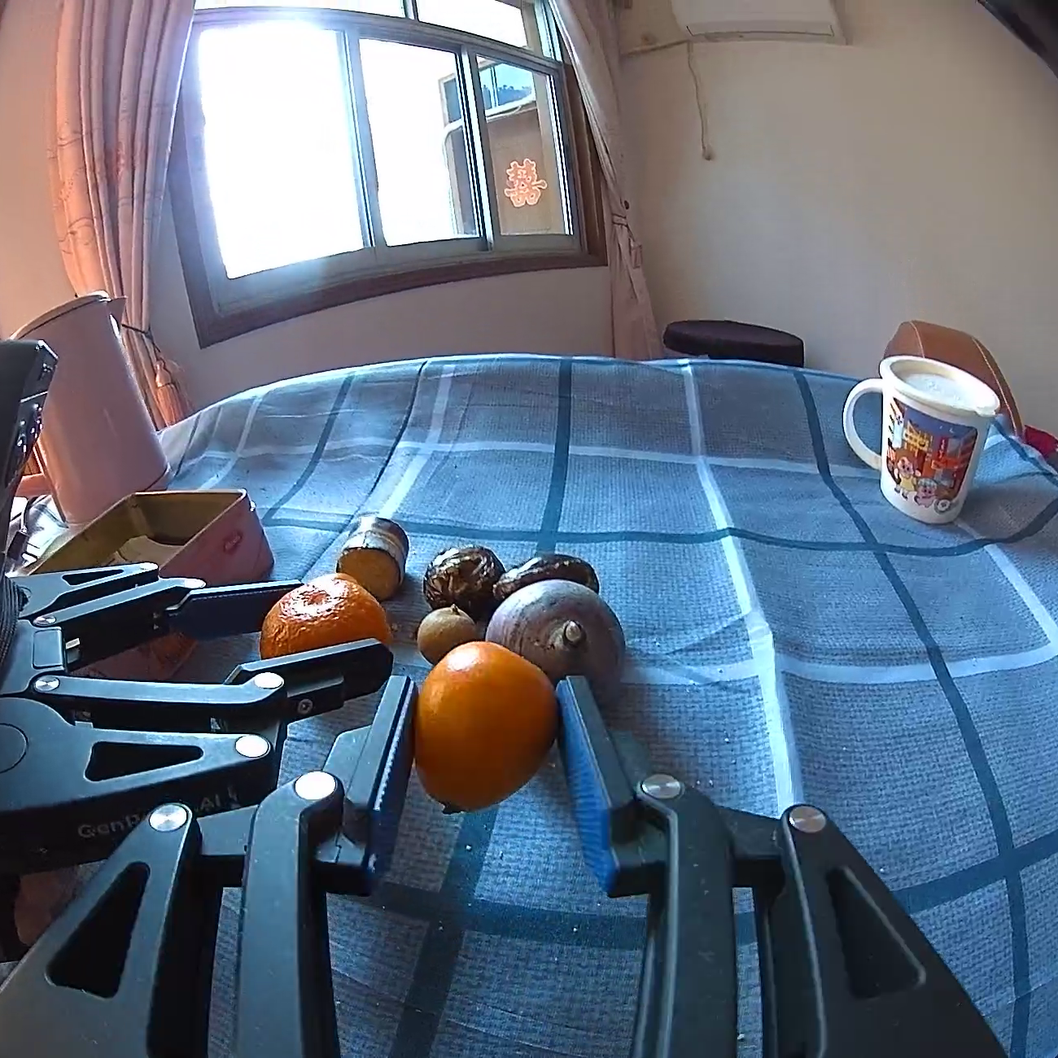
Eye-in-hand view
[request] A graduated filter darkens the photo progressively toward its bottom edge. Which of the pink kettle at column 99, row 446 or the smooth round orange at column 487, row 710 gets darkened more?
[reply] the smooth round orange
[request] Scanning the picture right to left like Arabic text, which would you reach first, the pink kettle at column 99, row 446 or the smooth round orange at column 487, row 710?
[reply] the smooth round orange
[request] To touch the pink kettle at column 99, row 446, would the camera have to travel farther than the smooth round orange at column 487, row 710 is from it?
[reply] yes
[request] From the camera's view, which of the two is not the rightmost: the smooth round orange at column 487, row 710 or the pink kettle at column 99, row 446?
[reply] the pink kettle
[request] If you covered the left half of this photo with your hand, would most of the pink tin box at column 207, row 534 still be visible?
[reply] no
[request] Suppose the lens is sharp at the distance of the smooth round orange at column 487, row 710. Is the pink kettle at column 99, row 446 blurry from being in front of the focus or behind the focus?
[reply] behind the focus
